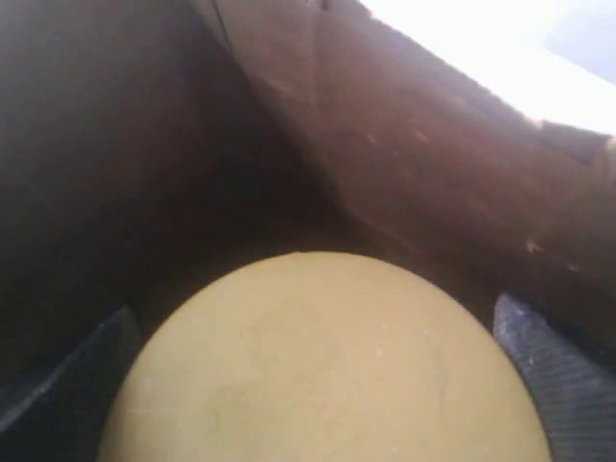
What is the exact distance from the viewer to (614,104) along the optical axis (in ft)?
1.474

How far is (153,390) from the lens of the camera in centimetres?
9.0

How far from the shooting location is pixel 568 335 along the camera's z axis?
0.093 metres

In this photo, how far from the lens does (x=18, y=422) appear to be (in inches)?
2.82

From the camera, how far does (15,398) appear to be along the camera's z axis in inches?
3.09

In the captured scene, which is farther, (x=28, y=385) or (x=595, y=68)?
(x=595, y=68)

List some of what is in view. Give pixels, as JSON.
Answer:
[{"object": "gold-lidded clear jar", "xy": [319, 326]}]

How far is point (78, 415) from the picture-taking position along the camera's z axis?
89 mm

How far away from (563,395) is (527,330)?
0.047ft

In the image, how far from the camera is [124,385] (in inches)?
3.83

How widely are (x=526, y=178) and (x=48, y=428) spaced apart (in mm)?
120

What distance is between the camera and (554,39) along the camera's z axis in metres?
0.527

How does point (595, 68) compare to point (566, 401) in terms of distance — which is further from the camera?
point (595, 68)

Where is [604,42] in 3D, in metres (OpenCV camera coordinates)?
(0.314, -0.177, 0.503)

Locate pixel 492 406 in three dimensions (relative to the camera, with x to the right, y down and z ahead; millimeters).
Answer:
(34, 36, 87)

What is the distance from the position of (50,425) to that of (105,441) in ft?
0.049

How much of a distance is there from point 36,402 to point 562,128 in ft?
0.382
